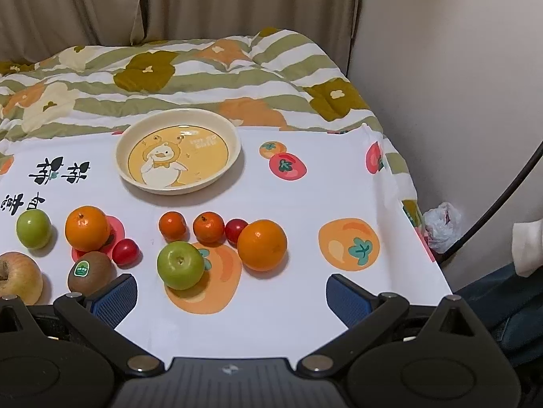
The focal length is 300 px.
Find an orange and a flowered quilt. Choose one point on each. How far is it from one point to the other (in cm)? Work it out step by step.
Orange: at (263, 239), depth ≈ 31.5 cm
Flowered quilt: at (274, 79), depth ≈ 90.5 cm
Gap across the image ≈ 46.6 cm
Depth gap = 90.5 − 31.5 = 59.0 cm
Straight-line distance = √(gap across the image² + depth gap²) = √(46.6² + 59.0²) = 75.2 cm
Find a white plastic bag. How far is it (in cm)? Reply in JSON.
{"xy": [442, 221], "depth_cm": 69.4}
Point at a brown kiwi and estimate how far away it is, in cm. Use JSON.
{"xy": [93, 271], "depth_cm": 29.9}
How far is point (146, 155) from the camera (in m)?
0.462
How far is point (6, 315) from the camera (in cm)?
7.0
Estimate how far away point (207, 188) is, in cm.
42.5
